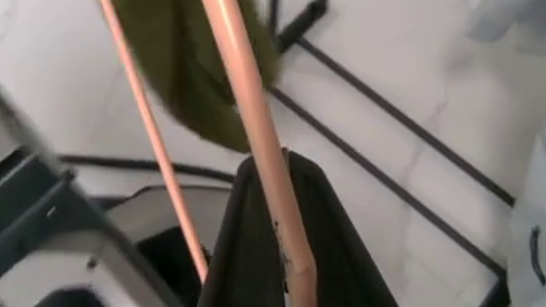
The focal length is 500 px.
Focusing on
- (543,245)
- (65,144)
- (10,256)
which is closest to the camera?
(10,256)

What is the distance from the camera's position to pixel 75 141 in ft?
3.548

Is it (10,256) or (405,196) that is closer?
(10,256)

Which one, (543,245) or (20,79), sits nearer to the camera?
(543,245)

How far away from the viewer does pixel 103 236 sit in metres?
0.368

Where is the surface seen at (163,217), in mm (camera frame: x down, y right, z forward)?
(107, -182, 811)

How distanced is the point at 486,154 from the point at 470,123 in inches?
3.18

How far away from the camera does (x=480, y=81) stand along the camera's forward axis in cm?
122.6

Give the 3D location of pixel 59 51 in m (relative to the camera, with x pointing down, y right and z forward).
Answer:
(-0.242, -0.507, 1.160)

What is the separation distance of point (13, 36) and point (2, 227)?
37.84 inches

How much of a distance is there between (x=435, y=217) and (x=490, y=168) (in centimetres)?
17.6

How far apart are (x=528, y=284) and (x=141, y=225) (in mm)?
614

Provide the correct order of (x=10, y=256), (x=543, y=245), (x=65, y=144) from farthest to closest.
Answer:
(x=65, y=144) → (x=543, y=245) → (x=10, y=256)

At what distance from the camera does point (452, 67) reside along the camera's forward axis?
1.237 m

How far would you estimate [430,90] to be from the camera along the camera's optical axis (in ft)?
3.982

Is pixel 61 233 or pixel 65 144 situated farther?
pixel 65 144

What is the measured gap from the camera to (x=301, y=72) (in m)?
1.208

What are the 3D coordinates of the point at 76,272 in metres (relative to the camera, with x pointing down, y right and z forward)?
(0.084, -0.139, 0.338)

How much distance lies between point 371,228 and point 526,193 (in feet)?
1.146

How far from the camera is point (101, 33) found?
1.191 metres

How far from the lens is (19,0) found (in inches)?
47.22

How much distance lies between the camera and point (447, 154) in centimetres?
115.3

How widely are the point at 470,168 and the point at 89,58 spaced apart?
0.916 m
